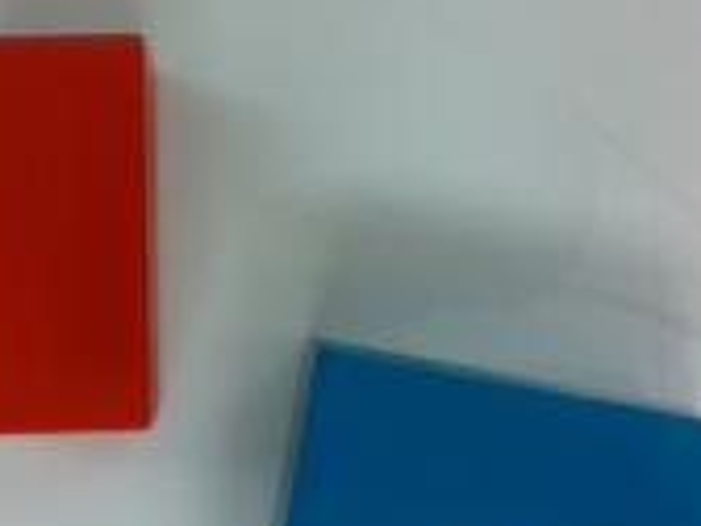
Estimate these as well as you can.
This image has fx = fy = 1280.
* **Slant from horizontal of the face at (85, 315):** 2°
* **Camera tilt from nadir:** 6°
